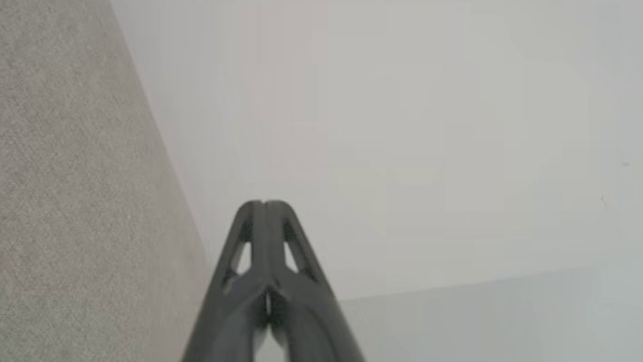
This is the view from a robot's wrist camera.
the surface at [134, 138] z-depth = 38.1 cm
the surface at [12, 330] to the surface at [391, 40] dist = 50.3 cm
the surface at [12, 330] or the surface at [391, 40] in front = the surface at [12, 330]
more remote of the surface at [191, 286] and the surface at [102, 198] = the surface at [191, 286]
